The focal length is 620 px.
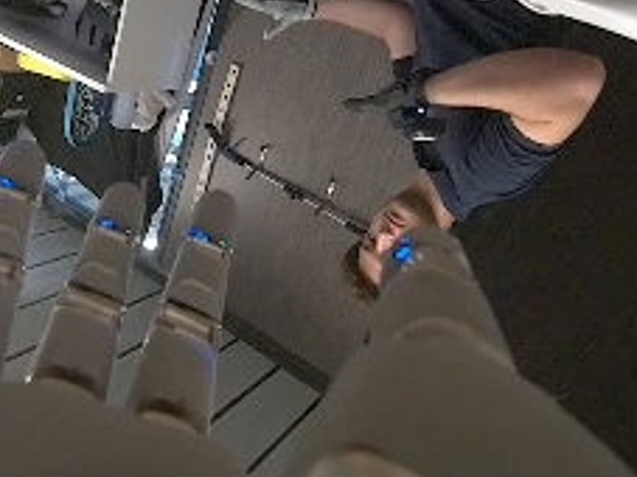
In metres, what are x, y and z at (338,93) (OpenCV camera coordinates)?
(0.047, -0.463, 2.214)

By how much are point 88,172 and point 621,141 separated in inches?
74.03

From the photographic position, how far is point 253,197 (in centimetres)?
242.6

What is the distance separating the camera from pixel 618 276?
2056 mm

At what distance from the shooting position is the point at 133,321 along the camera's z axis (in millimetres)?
2349

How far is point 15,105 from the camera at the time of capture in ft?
7.886

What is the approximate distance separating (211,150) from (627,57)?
1.346 meters

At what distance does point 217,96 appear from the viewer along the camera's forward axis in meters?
2.374

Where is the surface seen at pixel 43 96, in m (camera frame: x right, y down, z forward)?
(-1.162, -0.555, 2.435)

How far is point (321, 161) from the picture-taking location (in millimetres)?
2290

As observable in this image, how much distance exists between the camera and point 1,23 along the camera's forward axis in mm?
2190

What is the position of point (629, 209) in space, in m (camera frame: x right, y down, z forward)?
(0.847, -0.079, 2.012)

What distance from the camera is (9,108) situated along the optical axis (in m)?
2.390

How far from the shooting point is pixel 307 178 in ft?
7.622

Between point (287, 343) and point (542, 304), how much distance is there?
36.11 inches
